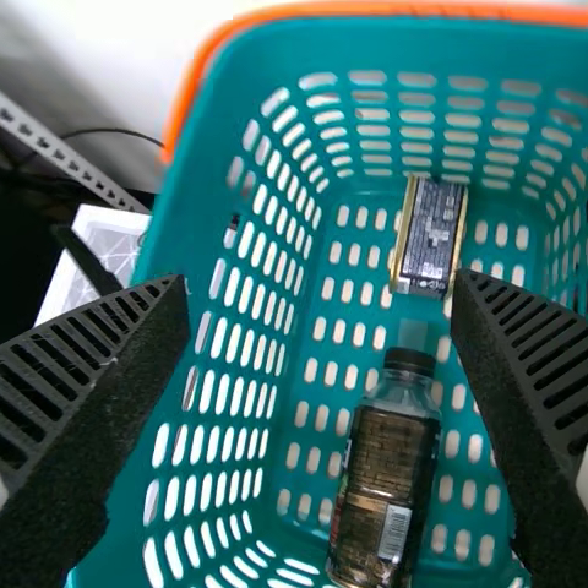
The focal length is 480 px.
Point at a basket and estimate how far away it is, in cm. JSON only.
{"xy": [233, 489], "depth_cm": 35.2}
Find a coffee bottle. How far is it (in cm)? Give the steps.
Position in the image: (387, 472)
Opposite edges: (348, 447), (434, 466)
Size in pixels = √((434 − 348)² + (466 − 447)²) = 88 px
True size ≈ 6.2 cm
Distance = focal length × true size ÷ size in pixels = 480 × 6.2 ÷ 88 = 33.8 cm
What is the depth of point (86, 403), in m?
0.086
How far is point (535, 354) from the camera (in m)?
0.096
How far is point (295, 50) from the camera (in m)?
0.289
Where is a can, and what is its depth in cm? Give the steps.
Position in the image: (430, 235)
Opposite edges: (418, 294), (440, 181)
Size in pixels = √((440 − 418)² + (294 − 181)²) = 115 px
True size ≈ 9.5 cm
Distance = focal length × true size ÷ size in pixels = 480 × 9.5 ÷ 115 = 39.7 cm
